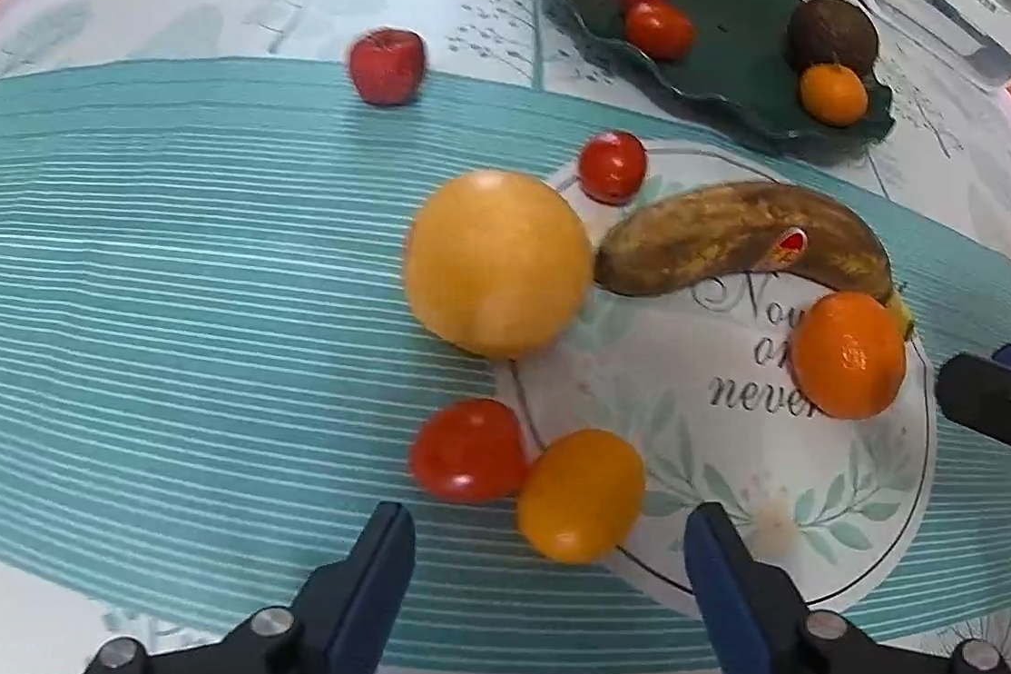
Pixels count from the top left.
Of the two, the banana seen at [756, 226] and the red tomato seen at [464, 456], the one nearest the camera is the red tomato.
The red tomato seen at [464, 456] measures 0.029 m across.
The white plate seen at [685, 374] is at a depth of 0.185 m.
